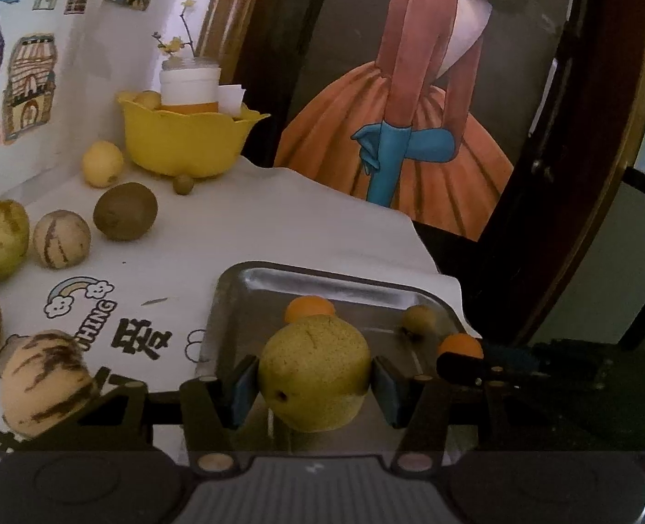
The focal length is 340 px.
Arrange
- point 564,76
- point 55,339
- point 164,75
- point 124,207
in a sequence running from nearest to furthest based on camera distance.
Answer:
point 55,339
point 124,207
point 164,75
point 564,76

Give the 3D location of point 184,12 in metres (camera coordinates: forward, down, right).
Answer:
(0.406, -0.407, -0.216)

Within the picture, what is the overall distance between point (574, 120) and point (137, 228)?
3.288ft

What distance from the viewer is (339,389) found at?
0.129 meters

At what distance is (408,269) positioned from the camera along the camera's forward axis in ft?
1.245

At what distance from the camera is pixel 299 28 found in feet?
2.041

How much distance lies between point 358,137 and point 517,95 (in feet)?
1.452

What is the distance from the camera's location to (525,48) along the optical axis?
24.61 inches

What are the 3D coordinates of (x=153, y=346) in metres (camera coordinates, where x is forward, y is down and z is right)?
(0.186, 0.051, -0.104)

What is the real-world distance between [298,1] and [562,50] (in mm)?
702

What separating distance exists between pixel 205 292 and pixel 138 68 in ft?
1.326

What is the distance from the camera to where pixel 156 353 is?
0.183 metres

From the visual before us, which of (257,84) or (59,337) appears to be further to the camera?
(257,84)

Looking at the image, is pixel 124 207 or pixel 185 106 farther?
pixel 185 106

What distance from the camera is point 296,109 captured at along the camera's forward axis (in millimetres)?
719

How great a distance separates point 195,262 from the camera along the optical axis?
0.908 feet

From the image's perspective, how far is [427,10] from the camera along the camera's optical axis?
597 millimetres

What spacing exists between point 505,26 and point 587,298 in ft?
2.240

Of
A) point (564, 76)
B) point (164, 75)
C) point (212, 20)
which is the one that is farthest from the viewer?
point (564, 76)

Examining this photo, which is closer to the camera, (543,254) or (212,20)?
(212,20)

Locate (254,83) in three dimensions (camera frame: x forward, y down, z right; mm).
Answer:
(682, -405, -151)

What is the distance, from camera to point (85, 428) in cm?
5.8

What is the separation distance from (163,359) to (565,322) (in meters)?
0.837
